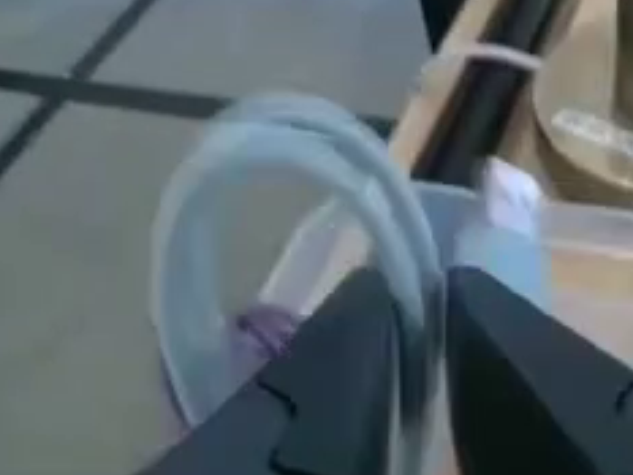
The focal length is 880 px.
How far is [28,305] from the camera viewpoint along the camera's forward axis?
162.5 centimetres

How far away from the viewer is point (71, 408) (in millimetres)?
1438

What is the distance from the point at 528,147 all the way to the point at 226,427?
10.75 inches

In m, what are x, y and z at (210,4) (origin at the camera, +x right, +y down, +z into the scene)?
(-0.264, -0.585, 2.168)

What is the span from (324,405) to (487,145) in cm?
26.2

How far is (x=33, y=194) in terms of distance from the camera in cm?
184.4

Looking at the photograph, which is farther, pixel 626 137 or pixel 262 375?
pixel 626 137

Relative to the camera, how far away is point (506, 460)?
0.081m

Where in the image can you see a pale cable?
(294, 221)

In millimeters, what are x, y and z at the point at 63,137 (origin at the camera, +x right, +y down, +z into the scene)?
(-558, -225, 1951)

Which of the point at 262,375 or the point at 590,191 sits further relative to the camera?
the point at 590,191

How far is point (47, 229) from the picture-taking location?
1754 mm

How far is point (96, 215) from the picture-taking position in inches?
68.47

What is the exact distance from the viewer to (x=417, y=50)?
181.3cm

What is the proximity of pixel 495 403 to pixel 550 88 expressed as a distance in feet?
0.834

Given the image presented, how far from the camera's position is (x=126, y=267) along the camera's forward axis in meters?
1.619

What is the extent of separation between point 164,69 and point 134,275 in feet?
2.043
